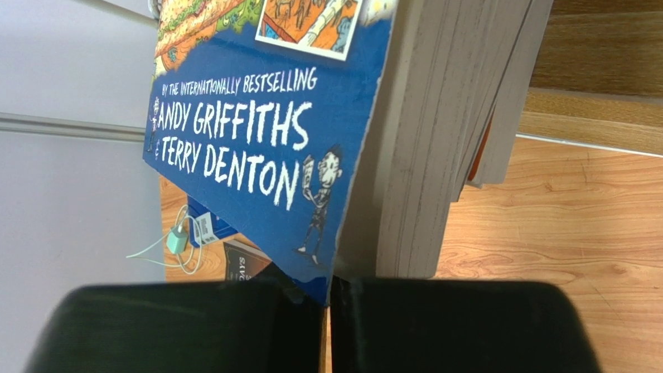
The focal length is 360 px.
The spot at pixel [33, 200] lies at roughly 73.0 centimetres from the camera.
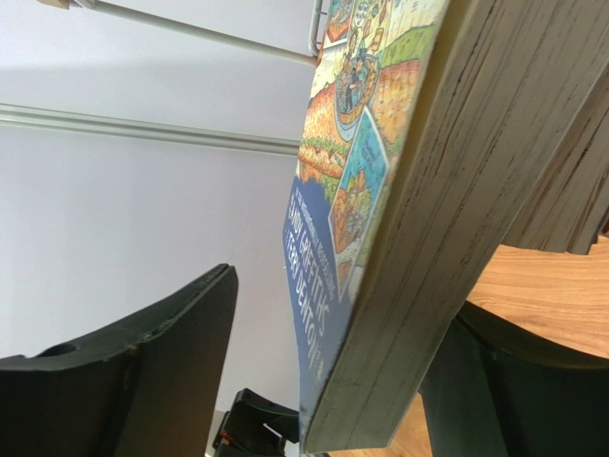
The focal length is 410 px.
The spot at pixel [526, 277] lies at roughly 43.1 centimetres from the camera.
